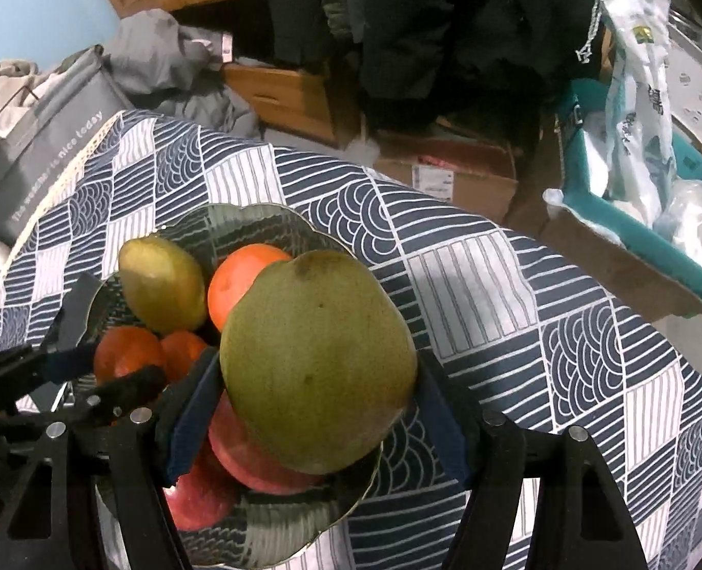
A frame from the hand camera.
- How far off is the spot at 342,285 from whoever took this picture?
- It's about 9.6 centimetres away.
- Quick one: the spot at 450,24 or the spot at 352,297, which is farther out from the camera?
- The spot at 450,24 is further away.
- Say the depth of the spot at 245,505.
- That's 16.6 centimetres.
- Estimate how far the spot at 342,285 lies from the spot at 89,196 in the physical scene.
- Around 39.7 centimetres.
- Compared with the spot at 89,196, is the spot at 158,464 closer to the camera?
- Yes.
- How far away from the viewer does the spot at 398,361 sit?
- About 9.8 centimetres.
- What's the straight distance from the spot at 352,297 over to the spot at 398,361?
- Around 2.5 centimetres.
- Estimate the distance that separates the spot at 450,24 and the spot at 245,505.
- Somewhere around 53.0 centimetres.
